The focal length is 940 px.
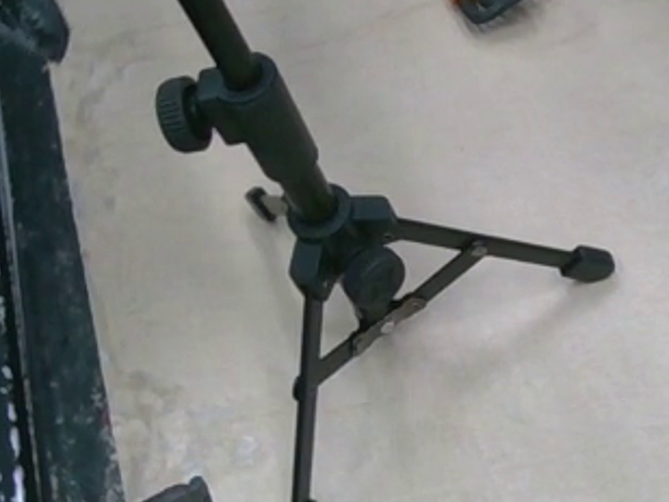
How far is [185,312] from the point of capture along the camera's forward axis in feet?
1.435

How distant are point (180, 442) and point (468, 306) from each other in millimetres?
132

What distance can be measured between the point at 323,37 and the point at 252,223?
11.7 cm

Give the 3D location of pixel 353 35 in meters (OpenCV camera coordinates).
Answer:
(0.012, -0.112, 0.500)

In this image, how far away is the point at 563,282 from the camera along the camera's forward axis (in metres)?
0.387

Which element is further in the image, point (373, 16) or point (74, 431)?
point (373, 16)

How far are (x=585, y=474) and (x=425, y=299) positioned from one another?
9.0 centimetres

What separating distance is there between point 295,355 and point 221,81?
166 millimetres

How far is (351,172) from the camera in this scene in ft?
1.484

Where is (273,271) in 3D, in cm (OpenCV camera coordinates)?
(-2.5, 1.0, 43.6)

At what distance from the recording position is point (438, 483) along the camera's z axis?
14.14 inches

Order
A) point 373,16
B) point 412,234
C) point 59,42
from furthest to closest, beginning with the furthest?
point 373,16 → point 412,234 → point 59,42

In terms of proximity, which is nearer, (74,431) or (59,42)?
(59,42)

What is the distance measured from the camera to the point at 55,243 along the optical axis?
0.483 meters

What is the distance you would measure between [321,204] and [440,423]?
0.376 feet

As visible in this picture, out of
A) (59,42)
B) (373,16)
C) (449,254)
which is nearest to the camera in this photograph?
(59,42)

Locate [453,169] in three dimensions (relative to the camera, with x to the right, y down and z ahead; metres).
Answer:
(0.056, -0.037, 0.436)

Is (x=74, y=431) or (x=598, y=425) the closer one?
(x=598, y=425)

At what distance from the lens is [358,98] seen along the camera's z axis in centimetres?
47.6

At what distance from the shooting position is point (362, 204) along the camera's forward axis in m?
0.323

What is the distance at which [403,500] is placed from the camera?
0.360 meters

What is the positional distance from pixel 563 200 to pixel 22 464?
25.6 centimetres

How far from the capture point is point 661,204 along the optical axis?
39.3 centimetres
